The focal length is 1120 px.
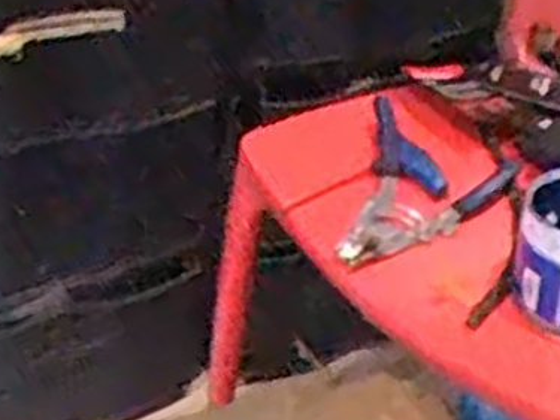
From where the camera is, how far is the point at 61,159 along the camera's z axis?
3.357 feet

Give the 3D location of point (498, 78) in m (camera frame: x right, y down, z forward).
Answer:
(0.209, -0.126, 1.064)

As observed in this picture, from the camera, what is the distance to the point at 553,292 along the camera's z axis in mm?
820

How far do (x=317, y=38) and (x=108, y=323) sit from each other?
365 millimetres

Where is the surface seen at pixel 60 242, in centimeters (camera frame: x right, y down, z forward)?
(-21.0, 3.2, 109.6)

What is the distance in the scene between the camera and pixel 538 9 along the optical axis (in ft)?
3.659

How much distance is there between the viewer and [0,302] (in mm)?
1103

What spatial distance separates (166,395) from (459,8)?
53.8 centimetres

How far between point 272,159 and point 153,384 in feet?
1.419

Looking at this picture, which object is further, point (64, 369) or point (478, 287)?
point (64, 369)

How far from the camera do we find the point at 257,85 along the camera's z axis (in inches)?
43.27

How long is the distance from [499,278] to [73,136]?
40.3 cm

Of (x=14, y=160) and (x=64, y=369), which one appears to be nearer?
(x=14, y=160)

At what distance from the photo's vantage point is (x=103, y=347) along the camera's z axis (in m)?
1.193

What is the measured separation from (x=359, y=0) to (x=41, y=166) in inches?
13.68

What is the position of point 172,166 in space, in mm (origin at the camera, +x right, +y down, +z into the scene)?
(-104, -42, 1105)

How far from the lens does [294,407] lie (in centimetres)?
116.1

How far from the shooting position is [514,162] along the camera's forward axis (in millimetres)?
957

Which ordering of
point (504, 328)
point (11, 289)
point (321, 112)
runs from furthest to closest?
point (11, 289), point (321, 112), point (504, 328)

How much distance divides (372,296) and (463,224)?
115 mm

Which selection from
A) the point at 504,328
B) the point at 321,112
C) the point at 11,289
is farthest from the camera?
the point at 11,289

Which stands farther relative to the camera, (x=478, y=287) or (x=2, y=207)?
(x=2, y=207)

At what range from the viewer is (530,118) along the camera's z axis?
39.08 inches
